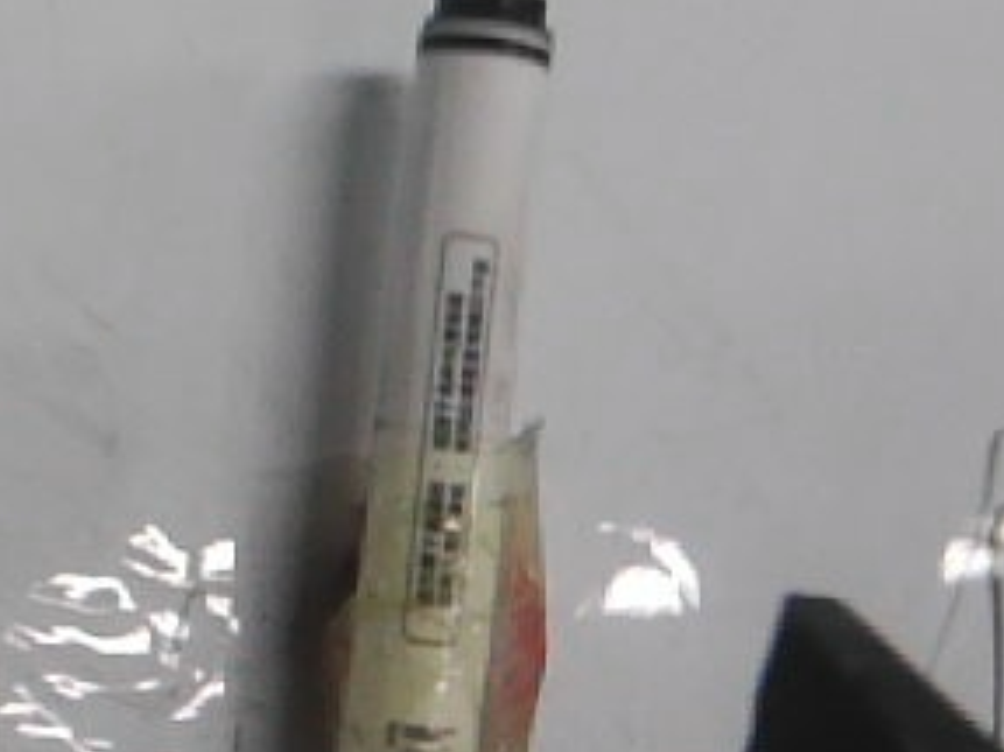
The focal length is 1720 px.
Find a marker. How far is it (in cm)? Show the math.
Location: (421, 620)
Endpoints: (361, 547), (497, 562)
Size in pixels = sqrt((497 - 361)^2 + (562 - 547)^2) = 137 px
Real size: about 1.5 cm
Distance = focal length * real size / size in pixels = 1720 * 1.5 / 137 = 18.8 cm
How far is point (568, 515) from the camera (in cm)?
21.6
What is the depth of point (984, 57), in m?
0.243
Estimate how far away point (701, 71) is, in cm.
22.3
